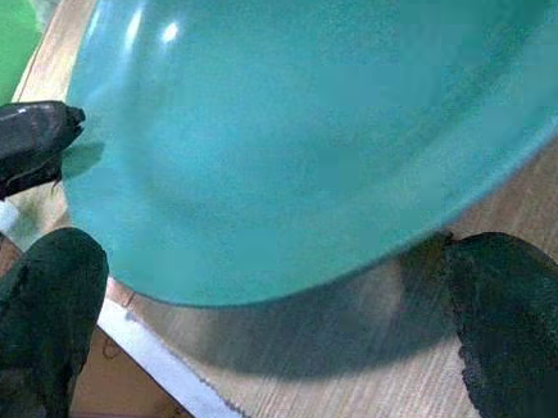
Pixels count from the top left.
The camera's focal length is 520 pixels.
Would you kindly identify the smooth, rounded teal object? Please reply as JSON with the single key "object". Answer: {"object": "plate"}
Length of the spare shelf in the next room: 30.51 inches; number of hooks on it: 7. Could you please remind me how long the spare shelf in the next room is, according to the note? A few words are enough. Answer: 30.51 inches
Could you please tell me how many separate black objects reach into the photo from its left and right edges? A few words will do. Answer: Three black objects
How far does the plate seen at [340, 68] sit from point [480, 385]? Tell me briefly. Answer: ~0.098 meters
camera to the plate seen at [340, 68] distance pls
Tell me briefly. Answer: 0.156 meters from the camera.
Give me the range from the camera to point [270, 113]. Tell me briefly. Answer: Looks like 0.172 meters.
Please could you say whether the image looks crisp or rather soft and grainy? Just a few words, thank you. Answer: Soft and grainy
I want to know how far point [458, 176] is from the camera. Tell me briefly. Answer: Looks like 0.095 meters.
